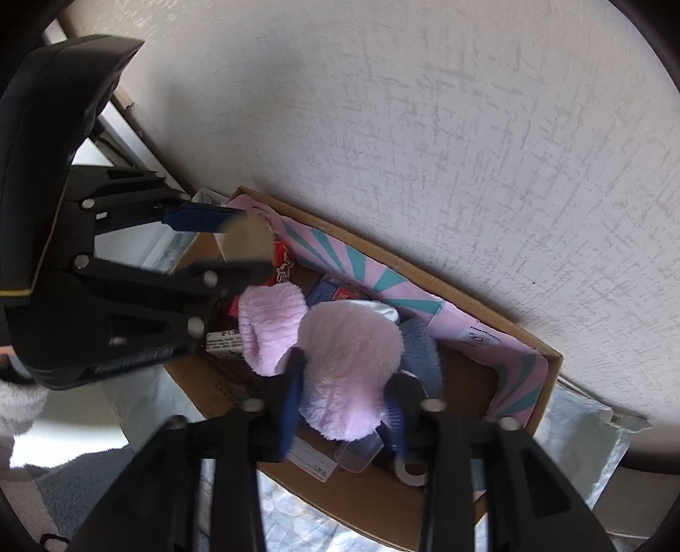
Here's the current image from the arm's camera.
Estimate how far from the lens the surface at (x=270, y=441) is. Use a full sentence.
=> The surface at (x=270, y=441) has a depth from the camera of 6.3 cm.
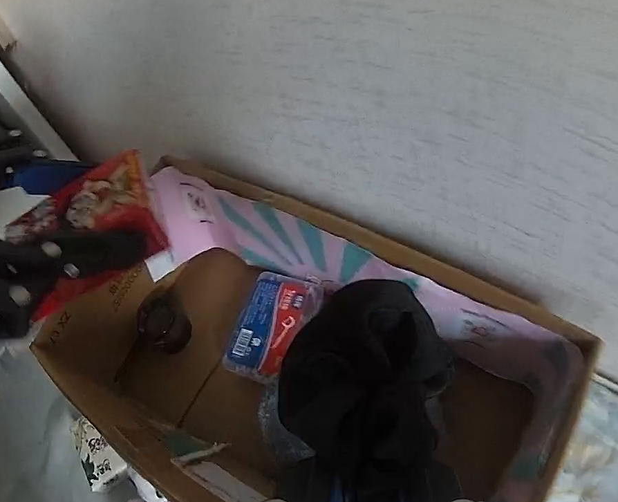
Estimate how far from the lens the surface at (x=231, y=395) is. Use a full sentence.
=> The surface at (x=231, y=395) has a depth from the camera of 29.2 cm.
